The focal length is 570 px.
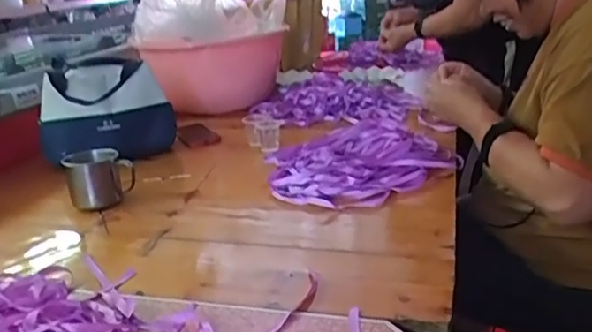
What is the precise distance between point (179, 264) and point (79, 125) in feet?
1.649

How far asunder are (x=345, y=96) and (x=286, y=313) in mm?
878

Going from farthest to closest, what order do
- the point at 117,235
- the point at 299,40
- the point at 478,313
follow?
1. the point at 299,40
2. the point at 478,313
3. the point at 117,235

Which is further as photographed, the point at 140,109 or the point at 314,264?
the point at 140,109

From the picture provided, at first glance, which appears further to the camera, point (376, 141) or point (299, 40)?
point (299, 40)

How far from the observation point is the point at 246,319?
0.588 meters

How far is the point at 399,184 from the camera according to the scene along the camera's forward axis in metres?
0.881

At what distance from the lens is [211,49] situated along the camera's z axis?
57.27 inches

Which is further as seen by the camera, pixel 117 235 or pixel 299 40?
pixel 299 40

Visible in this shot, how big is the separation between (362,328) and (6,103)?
912 millimetres

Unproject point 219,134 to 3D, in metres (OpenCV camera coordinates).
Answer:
(-0.166, -0.068, 1.238)

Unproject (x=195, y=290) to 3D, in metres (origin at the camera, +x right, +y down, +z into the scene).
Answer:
(-0.116, 0.144, 0.662)

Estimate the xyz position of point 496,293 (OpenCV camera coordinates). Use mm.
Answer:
(314, 200, 894)

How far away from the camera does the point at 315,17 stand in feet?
7.592

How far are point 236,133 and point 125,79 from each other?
0.254 metres

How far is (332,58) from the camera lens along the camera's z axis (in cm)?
226.8

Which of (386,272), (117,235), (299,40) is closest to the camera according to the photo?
(386,272)

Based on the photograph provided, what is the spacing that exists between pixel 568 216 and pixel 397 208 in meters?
0.226

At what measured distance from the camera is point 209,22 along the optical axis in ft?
4.692

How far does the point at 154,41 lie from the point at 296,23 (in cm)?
85.1

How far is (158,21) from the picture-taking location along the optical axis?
1335mm

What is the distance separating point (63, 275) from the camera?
0.679 metres

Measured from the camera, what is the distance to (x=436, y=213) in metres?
0.772
